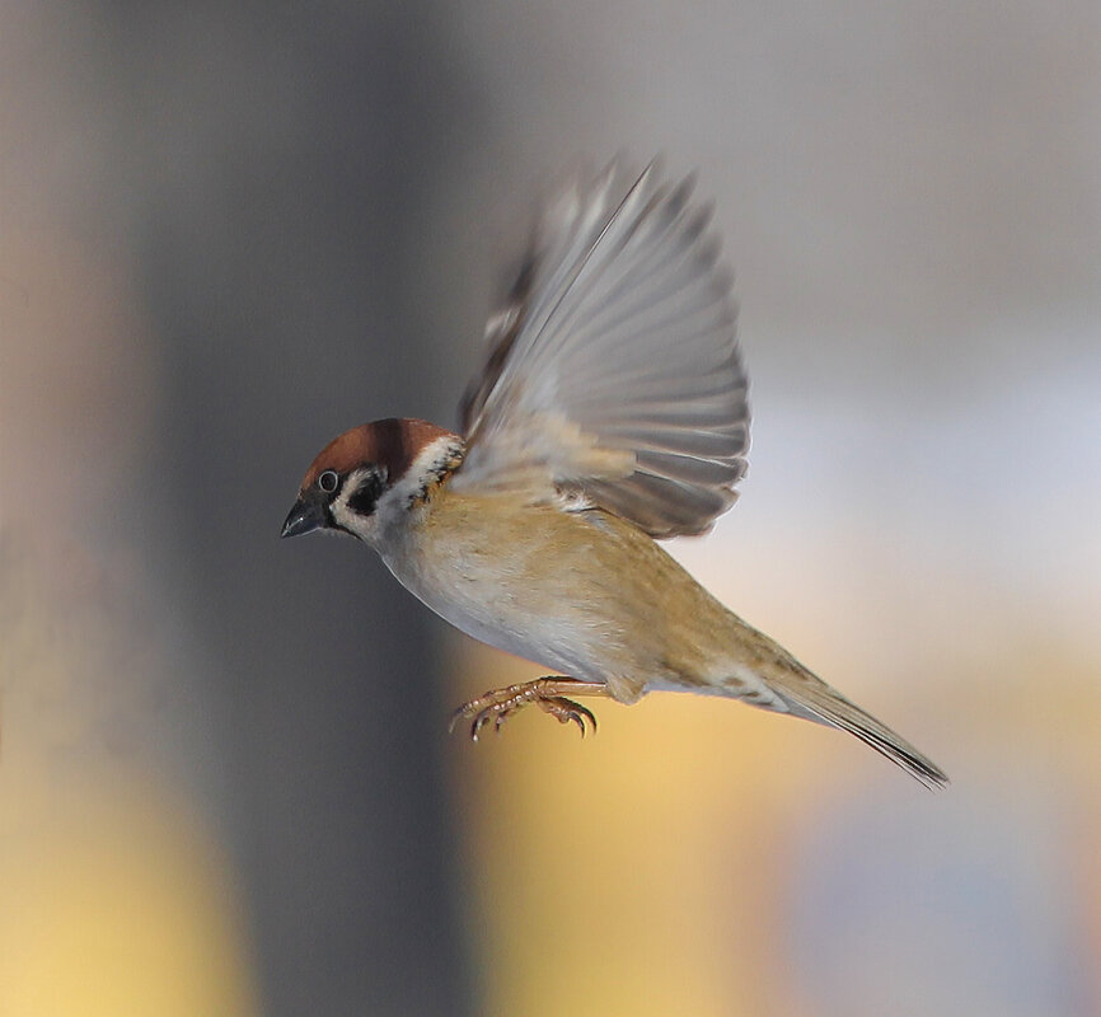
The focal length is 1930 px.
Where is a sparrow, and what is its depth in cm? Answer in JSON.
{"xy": [588, 473], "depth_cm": 34.1}
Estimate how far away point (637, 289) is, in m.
0.322
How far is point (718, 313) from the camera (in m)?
0.330
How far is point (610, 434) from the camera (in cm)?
33.7
